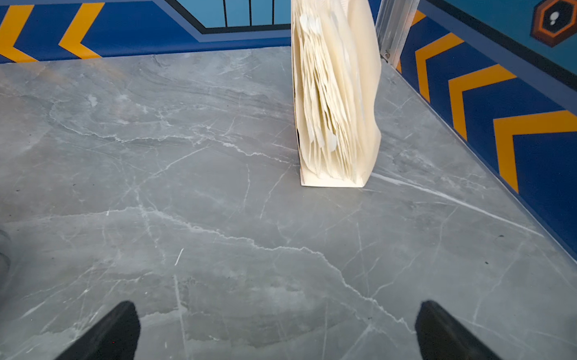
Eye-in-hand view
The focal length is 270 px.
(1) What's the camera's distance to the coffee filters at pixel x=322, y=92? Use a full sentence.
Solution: In this image, the depth of the coffee filters at pixel x=322, y=92 is roughly 0.202 m.
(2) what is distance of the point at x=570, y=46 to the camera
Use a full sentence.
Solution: The z-distance from the camera to the point at x=570, y=46 is 0.242 m.
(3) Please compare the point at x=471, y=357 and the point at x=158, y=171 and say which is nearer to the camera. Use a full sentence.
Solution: Between the point at x=471, y=357 and the point at x=158, y=171, the one closer to the camera is the point at x=471, y=357.
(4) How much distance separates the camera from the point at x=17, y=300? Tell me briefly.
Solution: The point at x=17, y=300 sits 0.170 m from the camera.
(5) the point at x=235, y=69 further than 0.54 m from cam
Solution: No.
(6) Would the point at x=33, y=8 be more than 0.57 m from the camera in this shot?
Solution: No.
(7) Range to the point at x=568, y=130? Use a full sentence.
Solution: The point at x=568, y=130 lies at roughly 0.255 m from the camera.
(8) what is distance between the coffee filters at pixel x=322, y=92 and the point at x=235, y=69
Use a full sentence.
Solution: Taking depth into account, the coffee filters at pixel x=322, y=92 and the point at x=235, y=69 are 0.195 m apart.
